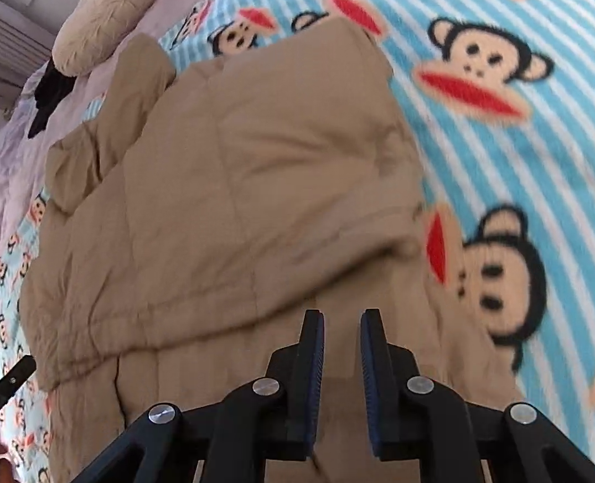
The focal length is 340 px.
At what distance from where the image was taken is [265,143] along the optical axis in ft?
0.615

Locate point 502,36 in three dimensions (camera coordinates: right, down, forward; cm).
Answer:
(11.7, -12.2, 14.7)

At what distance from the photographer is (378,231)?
142mm

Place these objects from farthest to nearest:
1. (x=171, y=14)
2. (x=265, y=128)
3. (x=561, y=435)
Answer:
(x=171, y=14), (x=265, y=128), (x=561, y=435)

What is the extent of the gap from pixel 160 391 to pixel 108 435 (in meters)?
0.100

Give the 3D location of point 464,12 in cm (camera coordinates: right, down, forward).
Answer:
(10.2, -14.8, 16.2)

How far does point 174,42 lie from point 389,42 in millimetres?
286

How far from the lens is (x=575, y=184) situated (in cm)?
11.9

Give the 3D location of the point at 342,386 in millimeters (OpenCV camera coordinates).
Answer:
(18, 62, 136)

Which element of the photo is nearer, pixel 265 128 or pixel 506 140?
pixel 506 140

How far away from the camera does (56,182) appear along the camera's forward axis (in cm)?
30.0

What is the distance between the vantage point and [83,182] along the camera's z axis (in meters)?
0.287

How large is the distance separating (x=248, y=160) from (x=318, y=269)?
0.262 feet

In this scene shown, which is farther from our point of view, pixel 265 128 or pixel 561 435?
pixel 265 128

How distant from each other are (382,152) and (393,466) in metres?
0.144

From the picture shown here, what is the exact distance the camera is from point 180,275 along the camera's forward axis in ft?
0.621

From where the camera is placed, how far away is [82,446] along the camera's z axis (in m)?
0.246

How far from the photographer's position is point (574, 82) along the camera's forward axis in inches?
4.70

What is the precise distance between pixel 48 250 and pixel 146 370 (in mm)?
230

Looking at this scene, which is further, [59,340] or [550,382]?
[59,340]

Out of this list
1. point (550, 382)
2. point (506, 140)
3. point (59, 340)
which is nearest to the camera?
point (550, 382)

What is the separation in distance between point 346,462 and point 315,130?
0.163 meters

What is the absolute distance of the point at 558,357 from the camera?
11.3 cm
